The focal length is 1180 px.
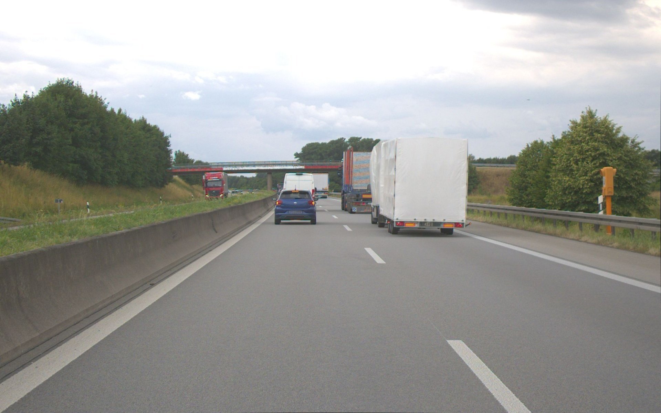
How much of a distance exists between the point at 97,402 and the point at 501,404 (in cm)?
284

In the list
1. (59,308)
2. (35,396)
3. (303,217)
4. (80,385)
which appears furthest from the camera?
(303,217)

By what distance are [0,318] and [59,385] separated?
1515 millimetres

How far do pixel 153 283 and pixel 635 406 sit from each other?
36.2ft

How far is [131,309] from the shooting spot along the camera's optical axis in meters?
14.4

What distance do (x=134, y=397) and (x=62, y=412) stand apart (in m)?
0.76

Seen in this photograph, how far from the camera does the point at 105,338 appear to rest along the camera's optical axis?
462 inches

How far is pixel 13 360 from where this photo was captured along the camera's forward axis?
988 cm

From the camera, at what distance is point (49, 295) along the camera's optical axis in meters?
12.0

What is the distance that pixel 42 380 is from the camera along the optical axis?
9200 millimetres

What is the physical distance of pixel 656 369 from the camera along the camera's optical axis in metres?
9.94

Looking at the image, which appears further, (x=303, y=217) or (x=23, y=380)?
(x=303, y=217)

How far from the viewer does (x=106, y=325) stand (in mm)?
12767

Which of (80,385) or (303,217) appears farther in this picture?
(303,217)

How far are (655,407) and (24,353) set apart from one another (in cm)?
534

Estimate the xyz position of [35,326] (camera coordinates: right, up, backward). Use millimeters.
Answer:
(-2741, -1155, -11035)

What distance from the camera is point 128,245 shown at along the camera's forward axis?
55.9 ft

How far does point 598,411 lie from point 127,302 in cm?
859

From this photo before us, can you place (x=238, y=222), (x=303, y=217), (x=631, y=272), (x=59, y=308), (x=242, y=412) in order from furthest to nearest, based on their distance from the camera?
(x=303, y=217) → (x=238, y=222) → (x=631, y=272) → (x=59, y=308) → (x=242, y=412)

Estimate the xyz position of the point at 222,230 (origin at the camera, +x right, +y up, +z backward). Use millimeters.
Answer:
(-2895, -750, -32244)

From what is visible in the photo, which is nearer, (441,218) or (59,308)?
(59,308)

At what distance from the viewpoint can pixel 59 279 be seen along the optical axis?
41.4 ft

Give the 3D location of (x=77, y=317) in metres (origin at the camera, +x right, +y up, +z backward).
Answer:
(-2.65, -1.21, -12.50)
